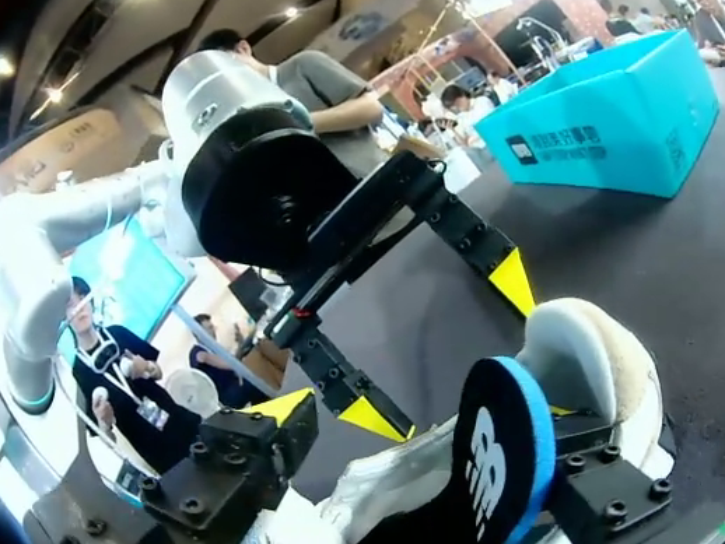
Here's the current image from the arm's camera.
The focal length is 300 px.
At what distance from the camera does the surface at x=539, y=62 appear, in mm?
4084 mm
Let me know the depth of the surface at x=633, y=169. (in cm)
20.1 cm
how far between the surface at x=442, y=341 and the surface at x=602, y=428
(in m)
0.267 m
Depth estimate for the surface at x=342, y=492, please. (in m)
0.108 m
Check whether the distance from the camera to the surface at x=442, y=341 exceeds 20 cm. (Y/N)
Y
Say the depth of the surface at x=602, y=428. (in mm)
51 mm
